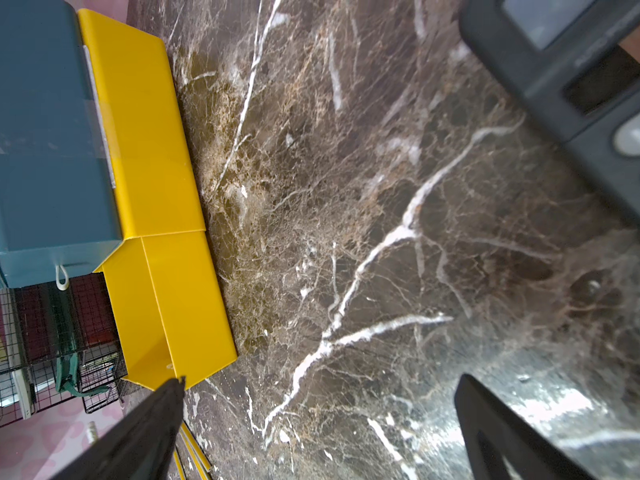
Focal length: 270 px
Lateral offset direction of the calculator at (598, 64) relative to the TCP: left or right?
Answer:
Right, that's it.
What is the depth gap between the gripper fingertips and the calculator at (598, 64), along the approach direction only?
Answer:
Estimated 2.8 cm.
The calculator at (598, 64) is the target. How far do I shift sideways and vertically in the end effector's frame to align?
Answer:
It's 8.0 cm right and 9.6 cm up in the gripper's frame.
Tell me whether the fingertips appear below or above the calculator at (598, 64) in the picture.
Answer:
In the picture, the fingertips are below the calculator at (598, 64).
